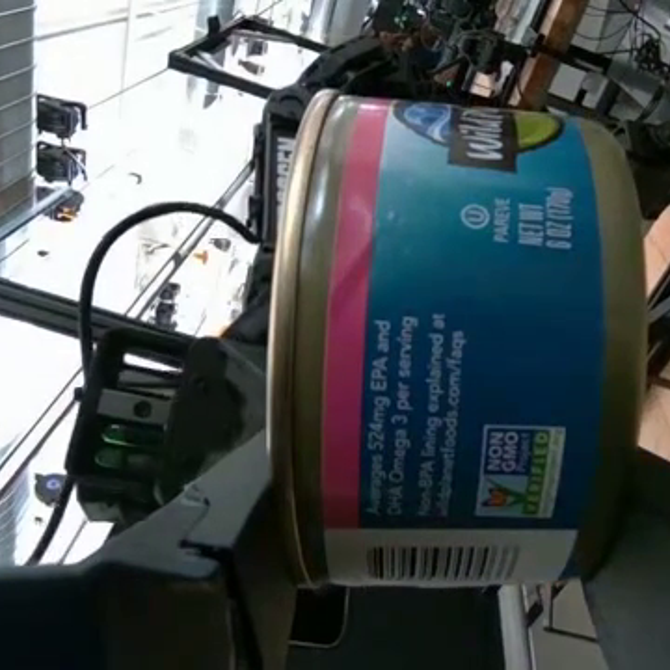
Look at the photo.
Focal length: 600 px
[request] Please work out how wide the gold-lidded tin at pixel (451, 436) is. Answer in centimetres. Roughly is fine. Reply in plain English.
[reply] The width of the gold-lidded tin at pixel (451, 436) is 5 cm.
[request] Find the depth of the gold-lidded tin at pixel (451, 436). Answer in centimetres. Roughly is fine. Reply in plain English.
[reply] The gold-lidded tin at pixel (451, 436) has a depth from the camera of 7 cm.
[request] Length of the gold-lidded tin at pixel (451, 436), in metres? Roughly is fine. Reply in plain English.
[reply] The span of the gold-lidded tin at pixel (451, 436) along its longest direction is 0.07 m.
